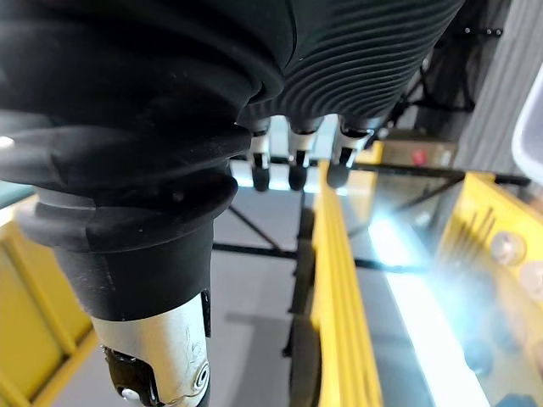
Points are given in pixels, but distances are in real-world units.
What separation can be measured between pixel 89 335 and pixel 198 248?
108.3 centimetres

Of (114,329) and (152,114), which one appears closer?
(152,114)

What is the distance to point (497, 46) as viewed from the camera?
3.051 feet

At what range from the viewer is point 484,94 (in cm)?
98.7

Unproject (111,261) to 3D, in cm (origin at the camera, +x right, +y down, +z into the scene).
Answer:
(-3.8, 1.1, 6.3)

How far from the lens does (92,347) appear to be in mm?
897

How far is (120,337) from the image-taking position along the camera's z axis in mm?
74

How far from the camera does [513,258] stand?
23.33 inches

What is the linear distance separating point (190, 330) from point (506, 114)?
1233mm

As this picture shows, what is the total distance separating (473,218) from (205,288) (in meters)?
0.91

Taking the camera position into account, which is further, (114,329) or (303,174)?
(303,174)

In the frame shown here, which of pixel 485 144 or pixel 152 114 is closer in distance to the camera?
pixel 152 114

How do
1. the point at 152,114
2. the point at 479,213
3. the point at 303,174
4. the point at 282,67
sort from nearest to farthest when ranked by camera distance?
the point at 152,114
the point at 282,67
the point at 303,174
the point at 479,213

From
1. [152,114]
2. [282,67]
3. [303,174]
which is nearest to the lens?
[152,114]

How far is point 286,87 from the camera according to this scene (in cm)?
8.8

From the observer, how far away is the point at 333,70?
8.0 cm

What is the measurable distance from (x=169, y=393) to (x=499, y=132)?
4.059 ft

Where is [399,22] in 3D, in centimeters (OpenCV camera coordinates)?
(3.3, -4.9, 6.3)

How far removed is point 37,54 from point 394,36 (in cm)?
7.8

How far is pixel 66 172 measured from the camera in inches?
1.85

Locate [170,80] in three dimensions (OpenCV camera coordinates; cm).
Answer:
(-1.8, -2.6, 4.8)

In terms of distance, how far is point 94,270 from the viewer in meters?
0.06
